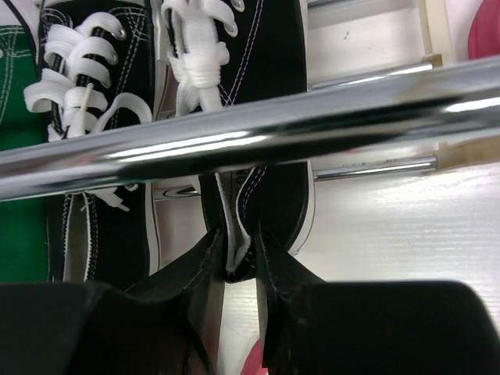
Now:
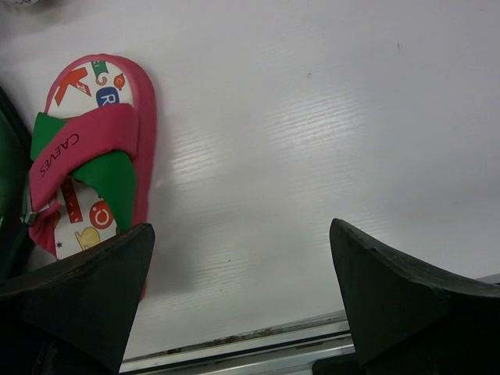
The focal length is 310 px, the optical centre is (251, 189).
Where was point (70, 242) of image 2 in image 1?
out of view
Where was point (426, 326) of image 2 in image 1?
on the gripper
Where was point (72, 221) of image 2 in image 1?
out of view
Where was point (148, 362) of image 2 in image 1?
out of view
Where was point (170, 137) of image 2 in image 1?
out of view
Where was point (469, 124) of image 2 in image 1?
out of view
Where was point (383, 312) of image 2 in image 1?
on the gripper
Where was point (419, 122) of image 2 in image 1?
out of view
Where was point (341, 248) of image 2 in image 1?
on the gripper
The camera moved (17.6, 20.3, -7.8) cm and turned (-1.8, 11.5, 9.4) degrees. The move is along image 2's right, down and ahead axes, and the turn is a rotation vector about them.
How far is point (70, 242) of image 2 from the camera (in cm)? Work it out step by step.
In image 1: out of view, so can't triangulate
Estimated depth: about 28.7 cm
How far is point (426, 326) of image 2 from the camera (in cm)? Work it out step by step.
In image 1: it moves with the camera, so can't triangulate
Estimated depth: about 6.8 cm
